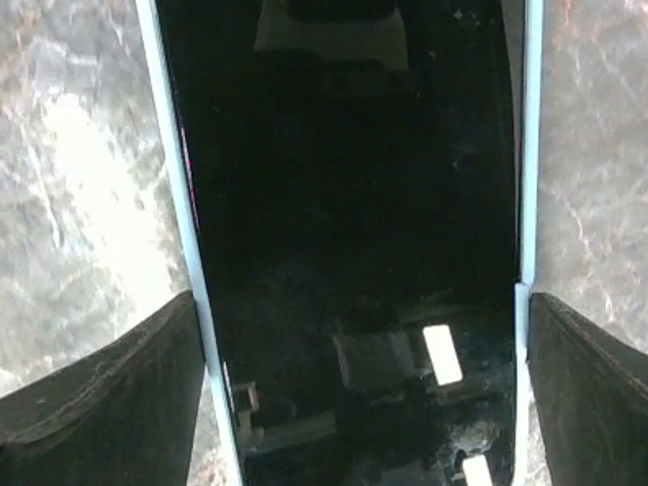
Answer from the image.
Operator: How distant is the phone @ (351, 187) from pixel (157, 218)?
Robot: ~4.4 centimetres
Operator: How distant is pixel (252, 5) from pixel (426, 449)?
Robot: ~11.8 centimetres
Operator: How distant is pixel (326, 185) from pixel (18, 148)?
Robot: ~6.6 centimetres
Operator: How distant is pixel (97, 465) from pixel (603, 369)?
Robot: ~7.4 centimetres
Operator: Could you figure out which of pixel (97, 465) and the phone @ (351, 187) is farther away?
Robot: the phone @ (351, 187)
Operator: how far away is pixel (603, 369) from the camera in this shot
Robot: ~9.5 centimetres
